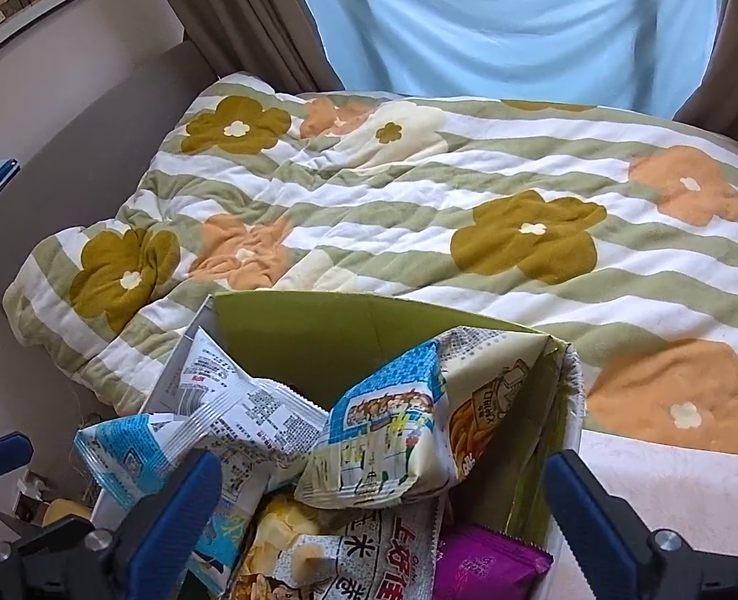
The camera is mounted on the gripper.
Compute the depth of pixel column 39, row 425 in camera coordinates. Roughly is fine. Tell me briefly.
Close to 68 centimetres.
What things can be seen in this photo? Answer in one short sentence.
There is an open box of packaged snacks, a bed with a flowered and striped cover, curtains and a pair of gripper jaws.
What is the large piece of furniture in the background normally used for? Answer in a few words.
Sleeping or resting
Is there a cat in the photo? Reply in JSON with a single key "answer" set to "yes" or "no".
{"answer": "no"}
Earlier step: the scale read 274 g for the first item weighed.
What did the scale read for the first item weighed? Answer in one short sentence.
The scale read 274 g.
